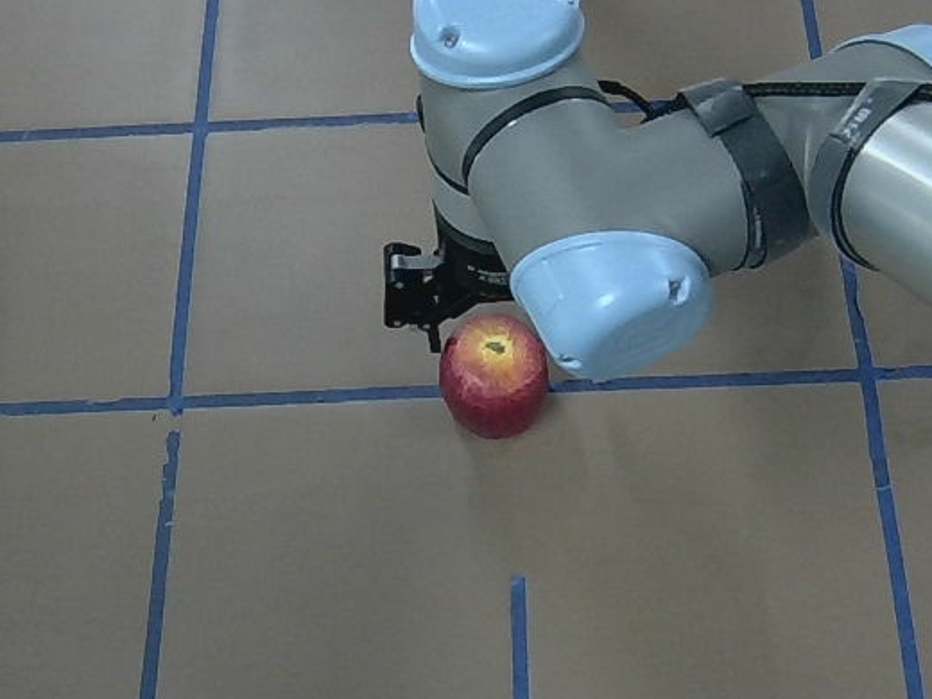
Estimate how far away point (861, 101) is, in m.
0.509
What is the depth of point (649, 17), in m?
1.013
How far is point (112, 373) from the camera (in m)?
0.906
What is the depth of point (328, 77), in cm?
100.0
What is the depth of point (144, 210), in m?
0.966
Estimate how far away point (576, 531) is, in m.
0.836
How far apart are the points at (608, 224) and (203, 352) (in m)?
0.472
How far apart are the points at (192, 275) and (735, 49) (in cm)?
46.1
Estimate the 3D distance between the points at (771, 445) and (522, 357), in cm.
18.8
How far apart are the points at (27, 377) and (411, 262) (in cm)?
33.8
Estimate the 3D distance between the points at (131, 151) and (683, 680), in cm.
58.6
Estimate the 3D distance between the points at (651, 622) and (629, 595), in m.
0.022
